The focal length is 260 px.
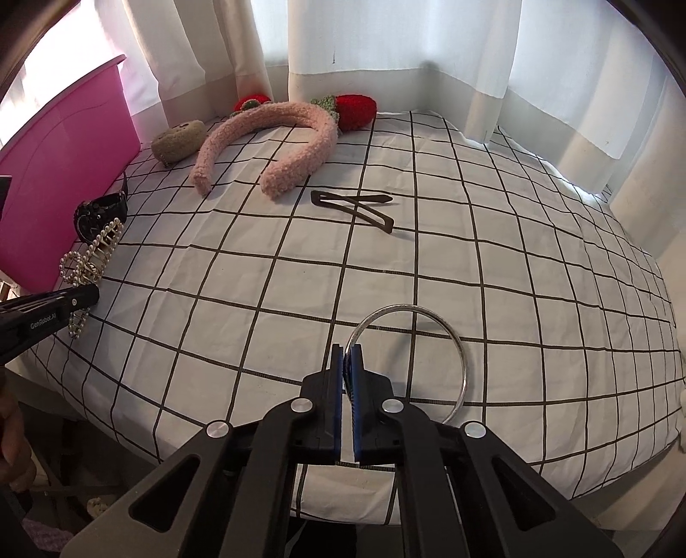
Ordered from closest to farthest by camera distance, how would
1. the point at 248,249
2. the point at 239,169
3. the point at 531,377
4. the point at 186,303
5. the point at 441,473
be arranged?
the point at 441,473 → the point at 531,377 → the point at 186,303 → the point at 248,249 → the point at 239,169

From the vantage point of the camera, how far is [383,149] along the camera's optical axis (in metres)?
0.24

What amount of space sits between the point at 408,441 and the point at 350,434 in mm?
71

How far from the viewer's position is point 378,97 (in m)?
0.26

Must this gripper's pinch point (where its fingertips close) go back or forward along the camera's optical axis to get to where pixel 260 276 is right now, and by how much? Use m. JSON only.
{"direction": "forward", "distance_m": 0.041}

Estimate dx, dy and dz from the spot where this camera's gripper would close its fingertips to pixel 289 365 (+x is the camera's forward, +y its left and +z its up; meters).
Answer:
(0.013, 0.032, -0.004)

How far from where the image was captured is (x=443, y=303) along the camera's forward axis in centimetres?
15.9

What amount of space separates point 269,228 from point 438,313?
0.14m

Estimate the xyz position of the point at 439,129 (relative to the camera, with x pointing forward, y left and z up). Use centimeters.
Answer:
(27.3, -12.1, 20.7)

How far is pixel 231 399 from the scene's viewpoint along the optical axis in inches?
5.17

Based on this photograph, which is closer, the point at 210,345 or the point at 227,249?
the point at 210,345

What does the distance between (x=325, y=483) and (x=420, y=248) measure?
16.0 centimetres

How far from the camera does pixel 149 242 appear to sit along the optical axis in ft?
0.62

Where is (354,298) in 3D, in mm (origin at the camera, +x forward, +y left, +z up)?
(162, -6, -3)

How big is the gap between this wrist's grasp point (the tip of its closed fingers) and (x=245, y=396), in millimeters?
60

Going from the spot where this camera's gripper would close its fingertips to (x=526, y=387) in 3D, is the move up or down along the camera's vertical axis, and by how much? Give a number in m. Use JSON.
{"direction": "down", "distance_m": 0.022}

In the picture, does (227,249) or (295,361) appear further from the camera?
(227,249)

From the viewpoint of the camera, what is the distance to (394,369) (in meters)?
0.14

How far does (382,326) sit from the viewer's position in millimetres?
152

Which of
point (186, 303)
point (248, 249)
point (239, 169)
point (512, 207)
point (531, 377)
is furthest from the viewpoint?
point (239, 169)

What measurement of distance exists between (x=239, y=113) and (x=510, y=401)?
382 mm

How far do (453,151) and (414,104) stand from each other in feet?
0.37

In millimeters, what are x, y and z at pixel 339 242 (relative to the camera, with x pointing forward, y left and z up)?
(183, 3, 35)

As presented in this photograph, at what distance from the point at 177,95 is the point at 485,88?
41.6cm

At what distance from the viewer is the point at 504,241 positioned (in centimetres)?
18.2

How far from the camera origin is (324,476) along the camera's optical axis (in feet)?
0.37

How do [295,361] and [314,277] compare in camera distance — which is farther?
[314,277]
